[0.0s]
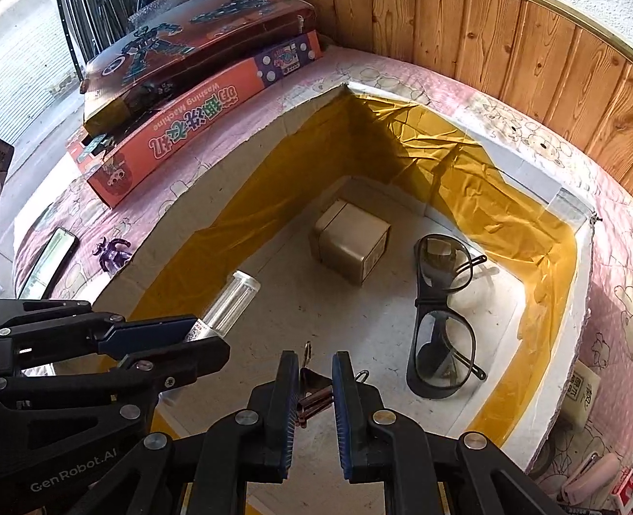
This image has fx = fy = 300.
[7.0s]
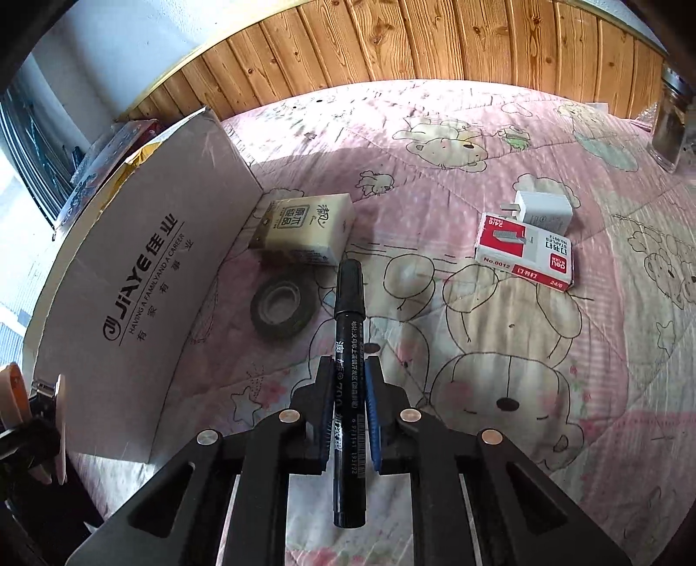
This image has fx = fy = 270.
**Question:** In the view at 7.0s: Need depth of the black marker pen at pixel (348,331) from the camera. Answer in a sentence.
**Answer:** I'd estimate 12.5 centimetres.

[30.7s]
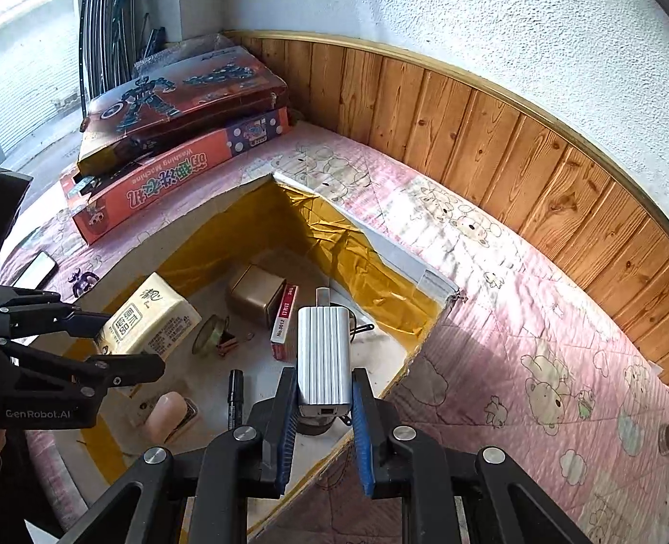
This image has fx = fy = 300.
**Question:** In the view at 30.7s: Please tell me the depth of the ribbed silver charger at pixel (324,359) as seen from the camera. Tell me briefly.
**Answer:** Around 11.2 centimetres.

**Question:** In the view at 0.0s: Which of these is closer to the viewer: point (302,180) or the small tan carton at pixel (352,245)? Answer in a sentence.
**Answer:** The small tan carton at pixel (352,245) is the nearer one.

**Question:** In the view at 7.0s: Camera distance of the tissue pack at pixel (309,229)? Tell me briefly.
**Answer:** About 18.2 centimetres from the camera.

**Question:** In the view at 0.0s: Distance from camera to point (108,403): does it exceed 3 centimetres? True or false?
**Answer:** true

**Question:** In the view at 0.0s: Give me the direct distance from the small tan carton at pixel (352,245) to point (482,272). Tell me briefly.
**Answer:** Roughly 12.9 centimetres.

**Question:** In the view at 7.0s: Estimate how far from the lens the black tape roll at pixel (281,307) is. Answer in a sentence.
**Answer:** I'd say 18.2 centimetres.

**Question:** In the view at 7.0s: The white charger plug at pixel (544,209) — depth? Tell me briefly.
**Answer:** Around 13.6 centimetres.

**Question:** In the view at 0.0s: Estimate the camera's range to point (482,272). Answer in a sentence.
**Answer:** It's about 24.3 centimetres away.

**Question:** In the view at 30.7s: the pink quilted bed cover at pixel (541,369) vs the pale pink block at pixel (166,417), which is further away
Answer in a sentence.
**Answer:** The pink quilted bed cover is the farther one.

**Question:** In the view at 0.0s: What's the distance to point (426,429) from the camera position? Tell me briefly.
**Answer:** Around 18.7 centimetres.

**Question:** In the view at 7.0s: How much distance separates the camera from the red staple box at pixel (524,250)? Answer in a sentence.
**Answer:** The camera is 13.8 centimetres from the red staple box at pixel (524,250).

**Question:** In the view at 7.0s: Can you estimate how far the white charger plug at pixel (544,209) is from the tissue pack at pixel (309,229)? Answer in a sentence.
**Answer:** That's roughly 16.5 centimetres.

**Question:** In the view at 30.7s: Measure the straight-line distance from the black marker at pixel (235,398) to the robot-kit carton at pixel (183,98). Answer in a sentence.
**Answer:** My estimate is 57.6 centimetres.

